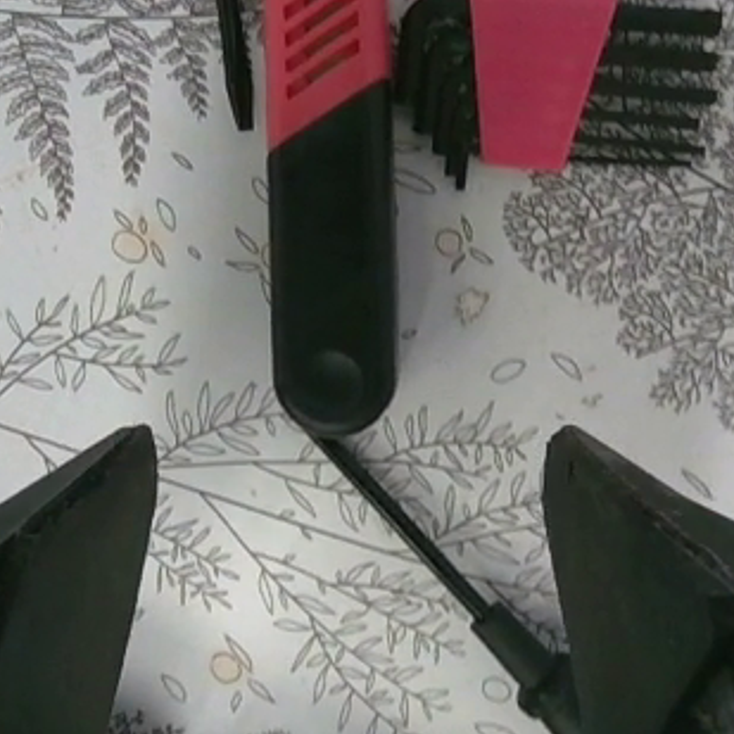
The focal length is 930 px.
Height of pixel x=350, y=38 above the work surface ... 0.6 inches
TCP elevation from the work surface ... 2.0 inches
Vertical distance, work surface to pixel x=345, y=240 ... 0.7 inches
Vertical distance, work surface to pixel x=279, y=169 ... 0.6 inches
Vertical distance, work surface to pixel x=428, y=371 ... 0.0 inches
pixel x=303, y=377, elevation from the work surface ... 0.7 inches
